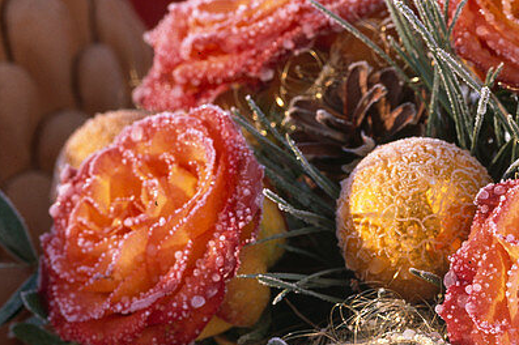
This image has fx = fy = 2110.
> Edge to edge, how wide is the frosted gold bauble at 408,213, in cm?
Approximately 3.7 cm.
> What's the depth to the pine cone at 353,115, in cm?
Approximately 52.8 cm.
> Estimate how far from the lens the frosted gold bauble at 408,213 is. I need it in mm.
The camera is 483 mm from the frosted gold bauble at 408,213.
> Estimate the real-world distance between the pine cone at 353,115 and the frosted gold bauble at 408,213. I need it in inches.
About 2.2 in apart.
